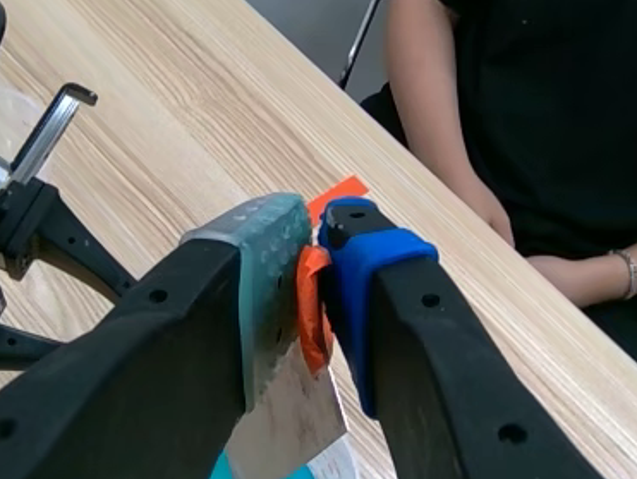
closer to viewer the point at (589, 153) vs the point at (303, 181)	The point at (303, 181).
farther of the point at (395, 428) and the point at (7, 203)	The point at (7, 203).
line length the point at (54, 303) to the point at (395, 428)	40.4 cm.
